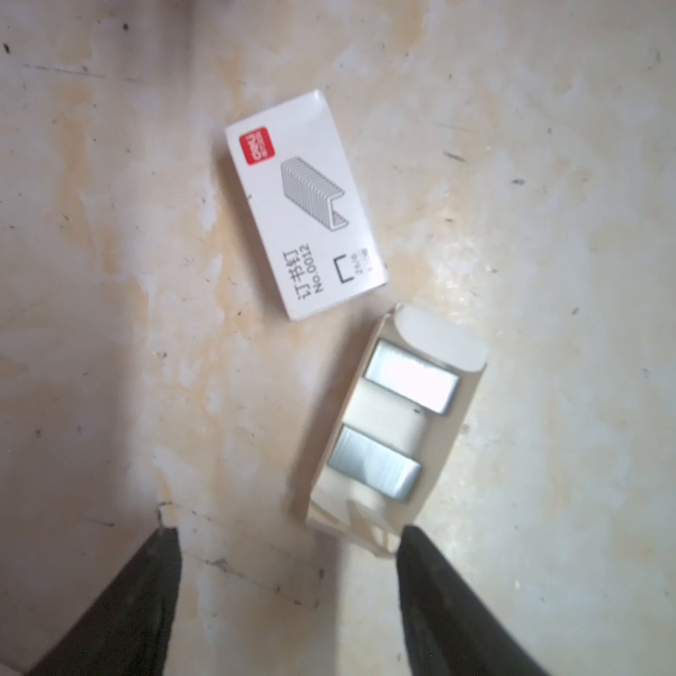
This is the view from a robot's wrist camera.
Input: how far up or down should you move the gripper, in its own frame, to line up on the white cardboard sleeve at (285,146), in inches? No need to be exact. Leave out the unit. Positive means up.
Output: 3
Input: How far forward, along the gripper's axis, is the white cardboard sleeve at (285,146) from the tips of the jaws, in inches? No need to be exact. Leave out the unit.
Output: 2
